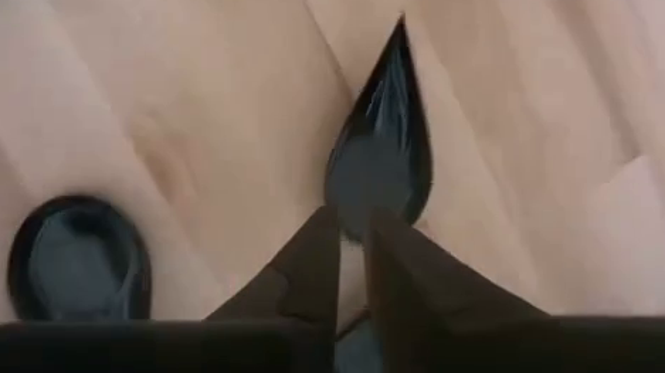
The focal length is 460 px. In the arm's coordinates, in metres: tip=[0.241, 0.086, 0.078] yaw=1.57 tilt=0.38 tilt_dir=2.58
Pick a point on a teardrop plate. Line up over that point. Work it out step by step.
Teardrop plate: at (379, 143)
Spot straight below the gripper: (290, 179)
Gap right in the picture ~ 0.036 m
Gap up in the picture ~ 0.016 m
Picture right, in the arm's axes = (cos(yaw), sin(yaw)) = (cos(1.57), sin(1.57)) = (0.001, 1.000)
Picture up, in the arm's axes = (-sin(yaw), cos(yaw)) = (-1.000, 0.001)
Move = gap right * picture right + gap up * picture up = 0.036 * (0.001, 1.000) + 0.016 * (-1.000, 0.001) = (-0.016, 0.036) m
New position = tip + move = (0.241, 0.086) + (-0.016, 0.036) = (0.225, 0.122) m
Distance to move = sqrt((-0.016)**2 + 0.036**2) = 0.039 m
Lined up already (within 0.02 m)? 0.039 >= 0.02, so no
